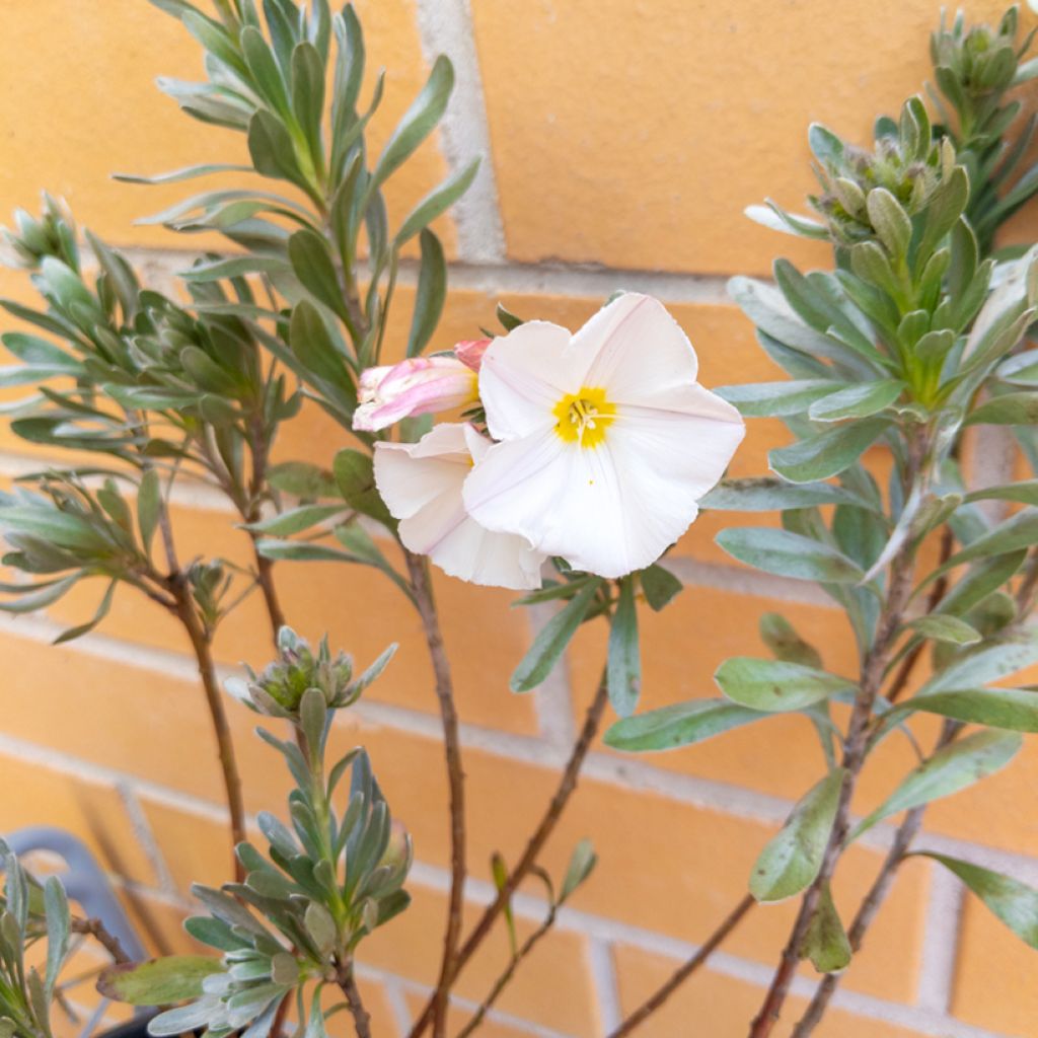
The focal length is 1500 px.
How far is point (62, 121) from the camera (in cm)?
33.2
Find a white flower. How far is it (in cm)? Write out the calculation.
Pixel: (599, 438)
Edge pixels: (543, 550), (663, 307)
Span in pixels = sqrt((663 - 543)^2 + (550 - 307)^2) = 271 px
Actual span ≈ 3.9 cm
Depth = focal length * actual span / span in pixels = 1500 * 3.9 / 271 = 21.6 cm
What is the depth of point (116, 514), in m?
0.280
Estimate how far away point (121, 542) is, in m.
0.281
